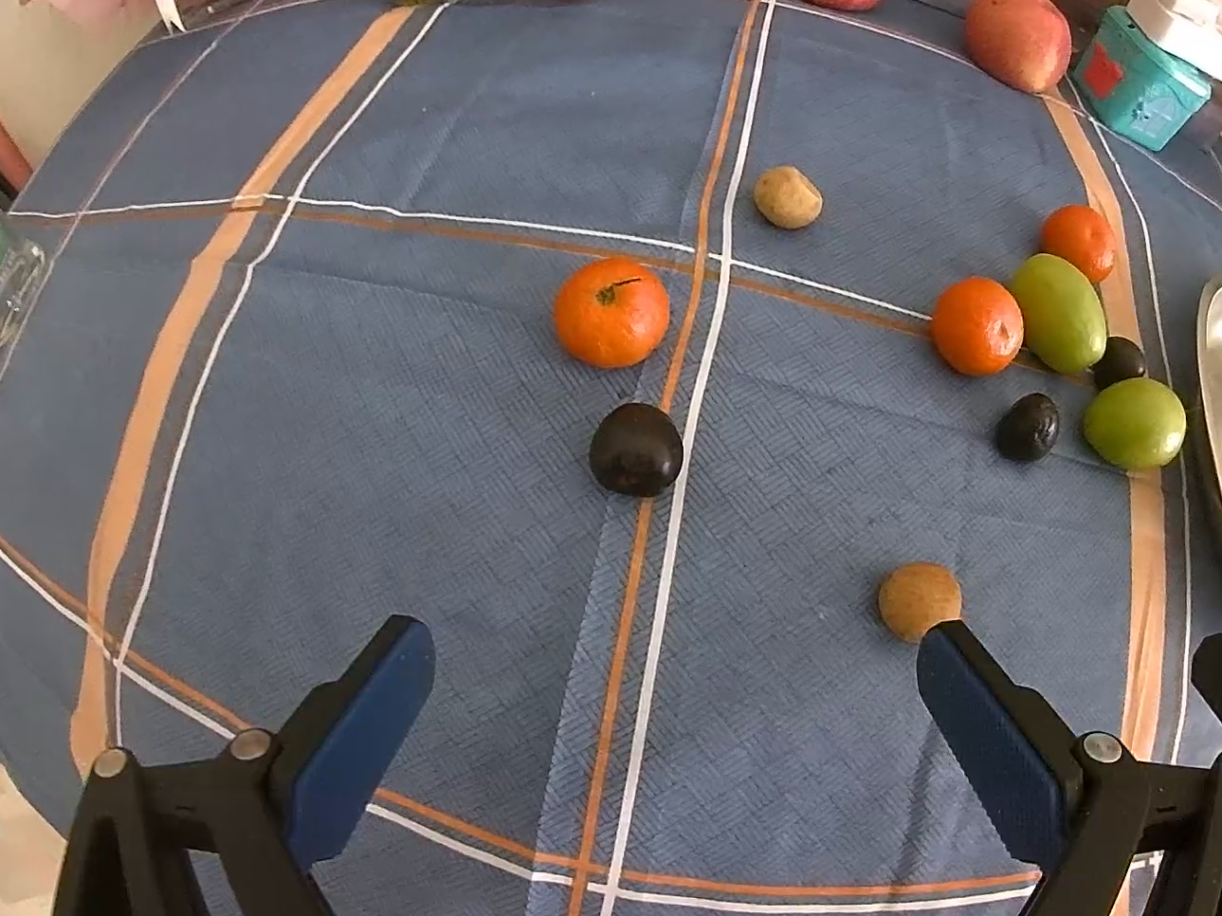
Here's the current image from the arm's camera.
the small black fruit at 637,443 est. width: 2.8 centimetres.
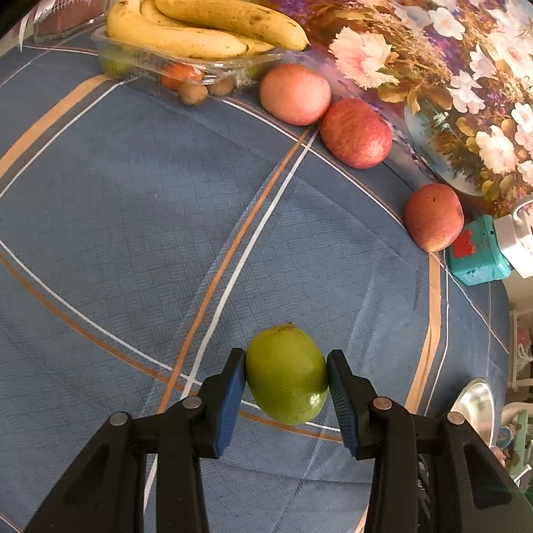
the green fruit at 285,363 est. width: 3.6 centimetres.
